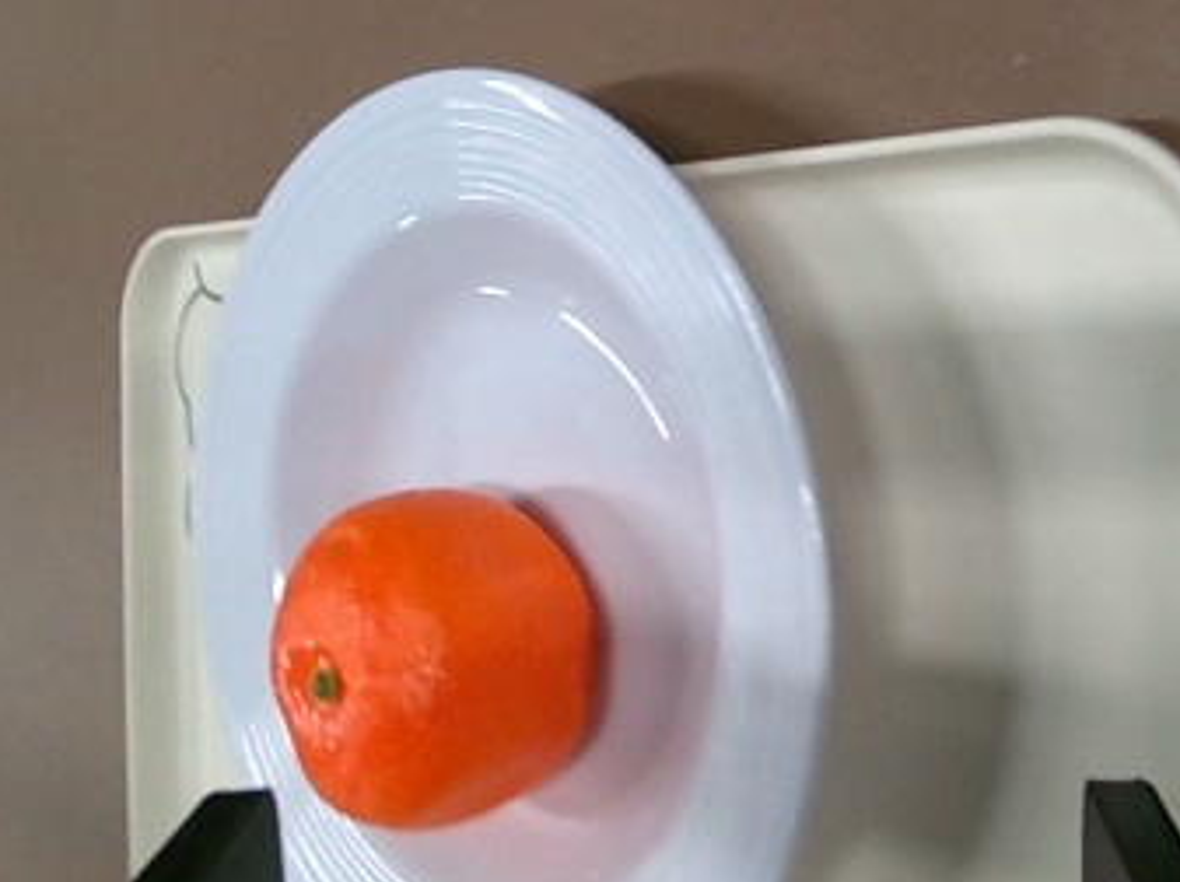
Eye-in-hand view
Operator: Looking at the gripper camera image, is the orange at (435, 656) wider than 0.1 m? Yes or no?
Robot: no
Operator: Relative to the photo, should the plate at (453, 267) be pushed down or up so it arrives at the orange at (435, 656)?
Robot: down
